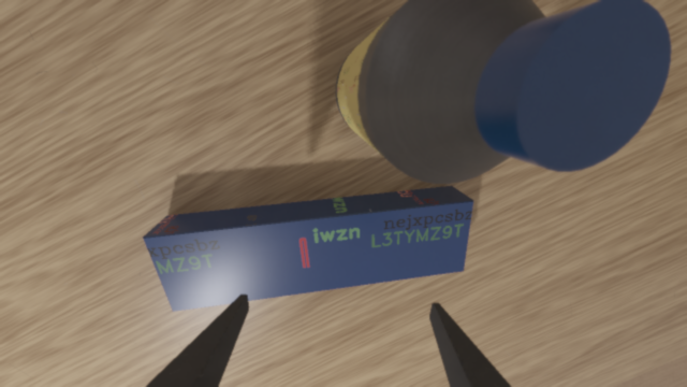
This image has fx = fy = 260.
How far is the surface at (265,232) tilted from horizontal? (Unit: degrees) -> Roughly 0°
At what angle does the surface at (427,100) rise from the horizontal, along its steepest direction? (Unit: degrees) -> Roughly 55°
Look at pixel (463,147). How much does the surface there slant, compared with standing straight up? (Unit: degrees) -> Roughly 35°
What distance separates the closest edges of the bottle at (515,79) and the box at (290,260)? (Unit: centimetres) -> Roughly 4.4 centimetres
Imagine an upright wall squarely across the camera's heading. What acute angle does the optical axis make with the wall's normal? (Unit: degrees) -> Roughly 67°
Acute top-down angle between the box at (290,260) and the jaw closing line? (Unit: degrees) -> Roughly 6°
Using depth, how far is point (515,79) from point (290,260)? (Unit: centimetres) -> Roughly 17.2 centimetres
